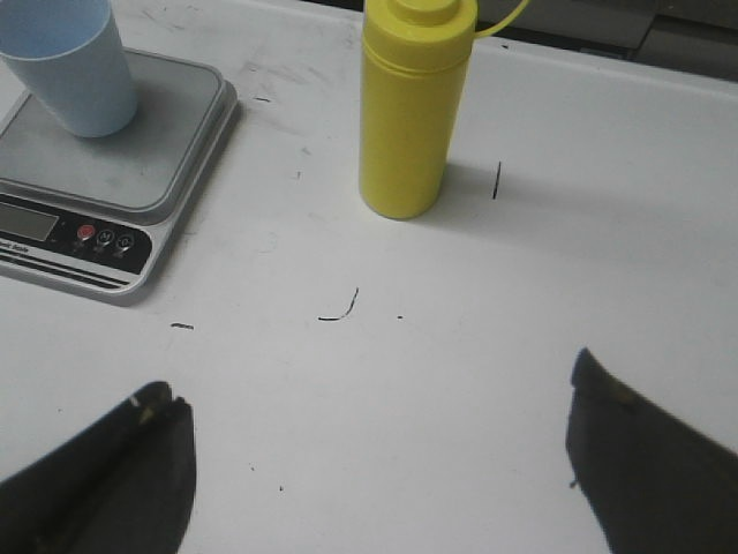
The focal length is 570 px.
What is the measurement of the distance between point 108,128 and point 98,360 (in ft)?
0.544

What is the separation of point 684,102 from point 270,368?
42.0 cm

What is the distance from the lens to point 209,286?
0.400 meters

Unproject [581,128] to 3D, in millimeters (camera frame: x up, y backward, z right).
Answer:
(114, -482, 182)

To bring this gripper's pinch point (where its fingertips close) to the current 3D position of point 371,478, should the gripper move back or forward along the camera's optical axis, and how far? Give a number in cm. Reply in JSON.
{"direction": "forward", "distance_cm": 22.5}

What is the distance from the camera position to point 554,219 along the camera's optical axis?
437mm

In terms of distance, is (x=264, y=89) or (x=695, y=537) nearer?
(x=695, y=537)

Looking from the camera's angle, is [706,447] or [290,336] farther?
[290,336]

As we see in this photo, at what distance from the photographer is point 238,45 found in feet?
1.698

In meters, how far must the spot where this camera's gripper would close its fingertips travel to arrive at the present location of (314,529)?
0.244

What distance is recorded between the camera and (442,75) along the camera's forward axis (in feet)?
1.006

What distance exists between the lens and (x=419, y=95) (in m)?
0.316

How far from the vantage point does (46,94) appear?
37.1 cm

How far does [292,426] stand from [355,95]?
0.939 ft

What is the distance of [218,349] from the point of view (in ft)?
1.243

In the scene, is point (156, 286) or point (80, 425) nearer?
point (80, 425)

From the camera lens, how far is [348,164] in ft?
1.501

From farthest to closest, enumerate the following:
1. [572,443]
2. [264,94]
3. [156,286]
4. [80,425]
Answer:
1. [264,94]
2. [156,286]
3. [80,425]
4. [572,443]

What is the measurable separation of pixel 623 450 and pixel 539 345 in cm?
30.3

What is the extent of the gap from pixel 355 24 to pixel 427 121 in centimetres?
24.8

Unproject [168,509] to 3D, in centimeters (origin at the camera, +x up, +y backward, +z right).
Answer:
(-4.5, -10.5, -3.6)

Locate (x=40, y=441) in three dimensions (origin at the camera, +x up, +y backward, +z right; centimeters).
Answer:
(-10.8, -34.7, -19.7)

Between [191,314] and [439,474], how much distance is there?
0.635ft

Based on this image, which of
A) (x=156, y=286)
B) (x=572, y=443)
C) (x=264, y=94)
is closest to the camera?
(x=572, y=443)

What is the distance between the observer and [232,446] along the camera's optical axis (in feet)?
1.145

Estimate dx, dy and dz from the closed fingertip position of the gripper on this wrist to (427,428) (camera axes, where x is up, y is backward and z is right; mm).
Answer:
(-71, -240, 36)

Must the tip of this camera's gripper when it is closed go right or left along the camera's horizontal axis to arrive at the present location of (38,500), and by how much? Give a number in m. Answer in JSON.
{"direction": "left", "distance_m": 0.044}
